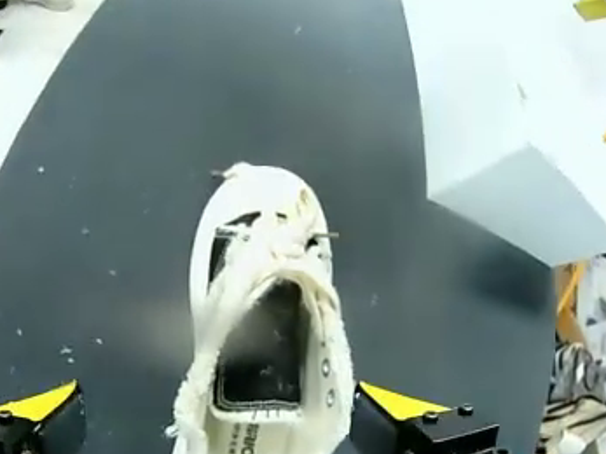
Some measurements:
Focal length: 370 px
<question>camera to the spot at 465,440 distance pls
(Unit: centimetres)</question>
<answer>6.8cm.</answer>
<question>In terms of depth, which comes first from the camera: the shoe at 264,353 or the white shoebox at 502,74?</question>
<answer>The shoe.</answer>
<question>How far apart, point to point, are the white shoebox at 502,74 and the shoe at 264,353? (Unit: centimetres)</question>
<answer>32.3cm.</answer>
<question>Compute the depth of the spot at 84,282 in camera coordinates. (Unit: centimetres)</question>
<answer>21.8cm.</answer>
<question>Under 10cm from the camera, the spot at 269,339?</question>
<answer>No.</answer>
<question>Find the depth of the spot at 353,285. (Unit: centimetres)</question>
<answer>30.7cm.</answer>
